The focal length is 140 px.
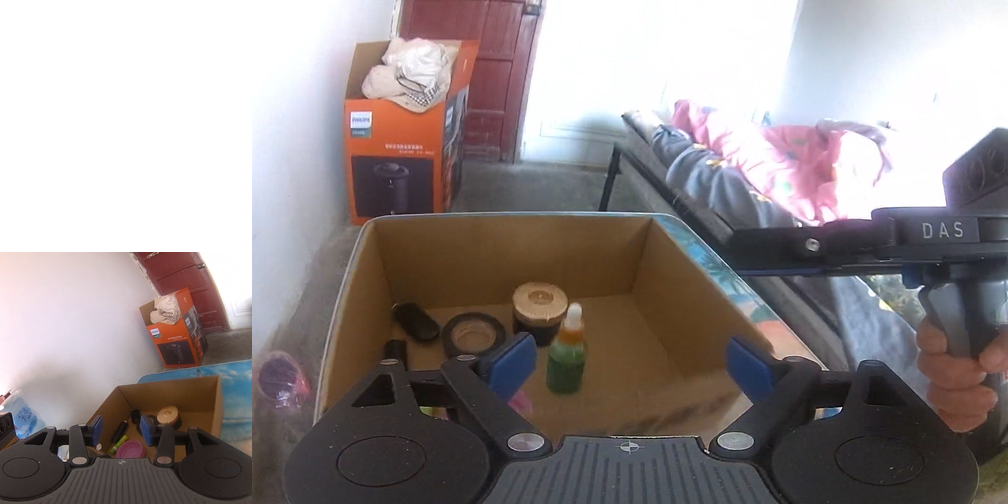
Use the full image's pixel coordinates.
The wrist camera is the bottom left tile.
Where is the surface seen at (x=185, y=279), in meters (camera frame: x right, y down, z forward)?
(0.736, -1.223, 1.382)

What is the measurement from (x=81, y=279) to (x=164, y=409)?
3.907ft

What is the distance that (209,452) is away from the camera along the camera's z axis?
58 mm

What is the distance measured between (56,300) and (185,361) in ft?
4.041

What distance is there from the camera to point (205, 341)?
1370 mm

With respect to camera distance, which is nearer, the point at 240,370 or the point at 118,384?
the point at 240,370

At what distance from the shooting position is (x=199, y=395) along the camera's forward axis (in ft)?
0.998

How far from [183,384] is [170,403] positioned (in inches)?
3.09

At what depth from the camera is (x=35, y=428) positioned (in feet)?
1.745

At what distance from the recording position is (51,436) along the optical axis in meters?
0.072

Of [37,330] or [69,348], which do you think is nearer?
[37,330]

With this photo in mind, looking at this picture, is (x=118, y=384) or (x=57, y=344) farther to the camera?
(x=118, y=384)

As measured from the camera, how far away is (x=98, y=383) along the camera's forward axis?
3.475ft

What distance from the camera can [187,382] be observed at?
305 mm

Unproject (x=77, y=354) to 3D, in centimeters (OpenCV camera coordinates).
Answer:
(-33.5, -16.2, 94.8)

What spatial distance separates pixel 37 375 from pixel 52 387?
124 mm

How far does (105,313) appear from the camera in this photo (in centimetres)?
113.2
